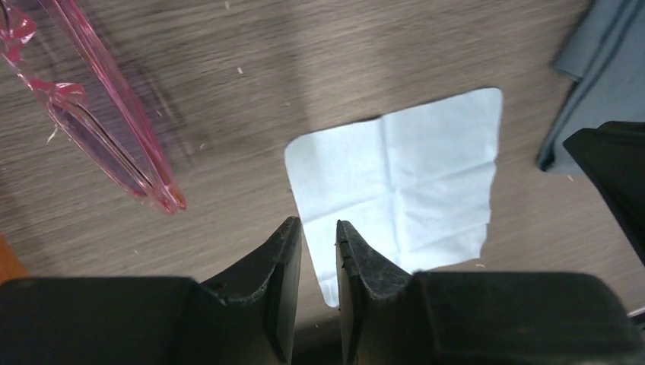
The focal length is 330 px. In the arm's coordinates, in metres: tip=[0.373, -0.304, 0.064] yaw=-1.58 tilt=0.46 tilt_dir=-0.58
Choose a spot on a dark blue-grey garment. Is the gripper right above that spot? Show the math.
Dark blue-grey garment: at (601, 58)
Going straight down, the gripper lands at: (296, 179)
Error right in the picture ≈ 0.180 m
Error up in the picture ≈ 0.063 m
Picture right, in the arm's axes = (cos(yaw), sin(yaw)) = (cos(-1.58), sin(-1.58)) = (-0.009, -1.000)
Picture up, in the arm's axes = (-sin(yaw), cos(yaw)) = (1.000, -0.009)
Move = error right × picture right + error up × picture up = 0.180 × (-0.009, -1.000) + 0.063 × (1.000, -0.009) = (0.061, -0.181) m
Goal = tip + move = (0.373, -0.304) + (0.061, -0.181) = (0.434, -0.485) m
Length of the move = √(0.061² + (-0.181)²) = 0.191 m
Lined up (within 0.02 m)? 0.191 ≥ 0.02, so no
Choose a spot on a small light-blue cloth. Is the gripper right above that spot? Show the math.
Small light-blue cloth: at (392, 172)
Going straight down, the gripper lands at: (296, 179)
Error right in the picture ≈ 0.059 m
Error up in the picture ≈ -0.002 m
Picture right, in the arm's axes = (cos(yaw), sin(yaw)) = (cos(-1.58), sin(-1.58)) = (-0.009, -1.000)
Picture up, in the arm's axes = (-sin(yaw), cos(yaw)) = (1.000, -0.009)
Move = error right × picture right + error up × picture up = 0.059 × (-0.009, -1.000) + (-0.002) × (1.000, -0.009) = (-0.003, -0.059) m
Goal = tip + move = (0.373, -0.304) + (-0.003, -0.059) = (0.370, -0.363) m
Length of the move = √((-0.003)² + (-0.059)²) = 0.059 m
Lined up (within 0.02 m)? 0.059 ≥ 0.02, so no
